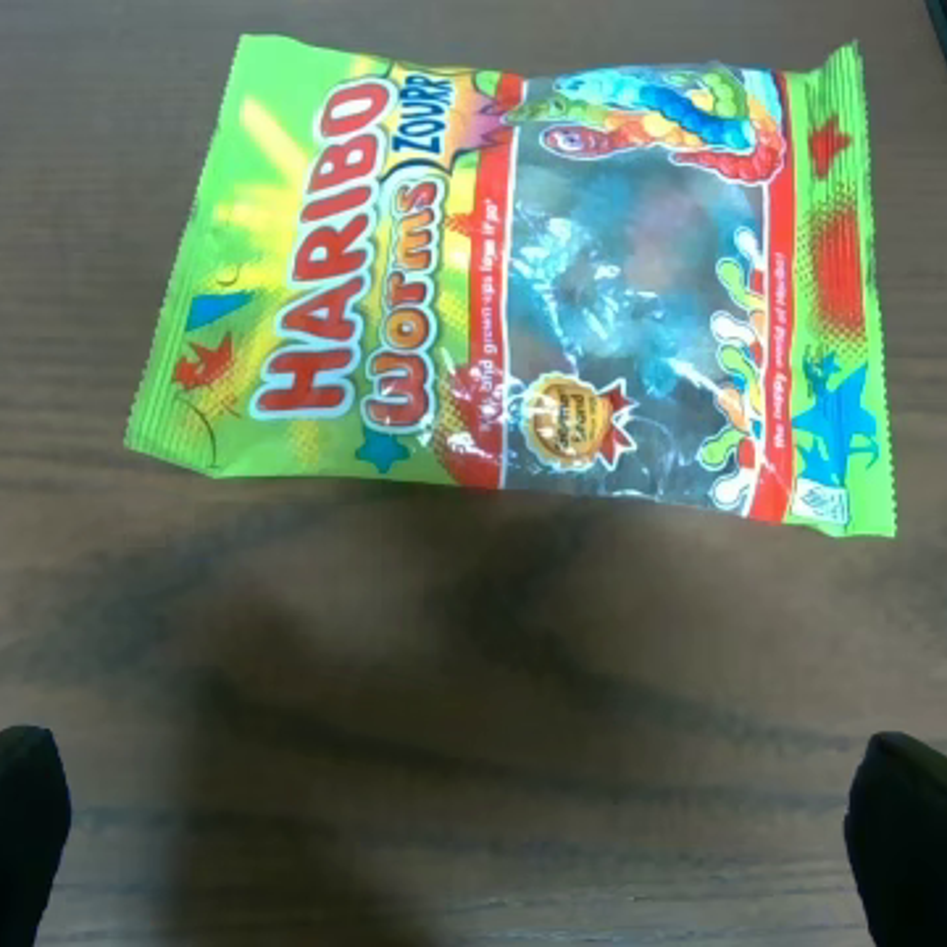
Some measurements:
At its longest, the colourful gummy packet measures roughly 181 mm.
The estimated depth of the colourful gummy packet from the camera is 207 mm.
